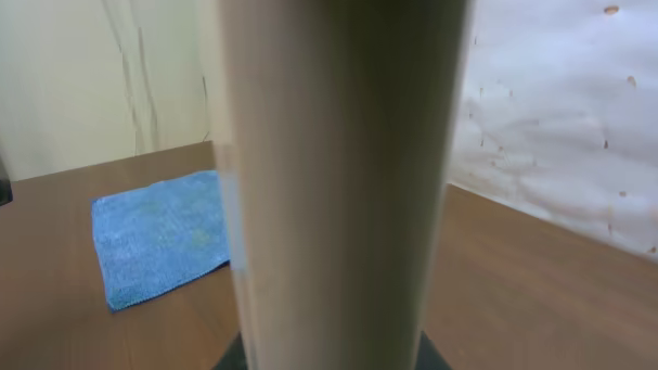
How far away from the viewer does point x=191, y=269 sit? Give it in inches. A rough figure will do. From the lens, point x=191, y=269 is about 15 inches away.
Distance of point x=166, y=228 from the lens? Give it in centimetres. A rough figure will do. In camera coordinates, point x=166, y=228 has a depth of 48 centimetres.
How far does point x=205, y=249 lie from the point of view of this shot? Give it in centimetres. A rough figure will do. Seen from the camera, point x=205, y=249 lies at a depth of 43 centimetres.
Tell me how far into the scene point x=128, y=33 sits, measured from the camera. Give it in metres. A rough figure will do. Point x=128, y=33 appears at a camera distance of 1.36 metres.
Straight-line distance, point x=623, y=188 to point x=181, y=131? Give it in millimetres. Taking depth into account, point x=623, y=188 and point x=181, y=131 are 1570 millimetres apart.
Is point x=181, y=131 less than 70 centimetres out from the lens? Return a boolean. False
